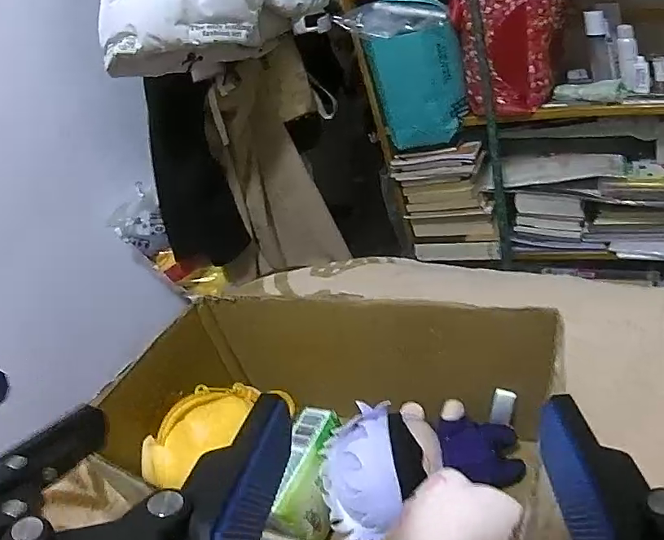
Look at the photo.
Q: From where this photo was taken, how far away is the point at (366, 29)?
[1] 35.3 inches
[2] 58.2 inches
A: 1
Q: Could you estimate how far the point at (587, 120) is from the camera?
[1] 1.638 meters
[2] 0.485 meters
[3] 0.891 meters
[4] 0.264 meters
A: 3
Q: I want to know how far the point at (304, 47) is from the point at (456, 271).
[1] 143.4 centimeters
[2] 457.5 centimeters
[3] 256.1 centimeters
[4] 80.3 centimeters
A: 4
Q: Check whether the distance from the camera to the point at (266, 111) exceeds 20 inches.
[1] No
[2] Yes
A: 2
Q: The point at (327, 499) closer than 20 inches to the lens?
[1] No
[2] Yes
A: 2
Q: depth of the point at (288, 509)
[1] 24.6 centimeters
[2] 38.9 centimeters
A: 1
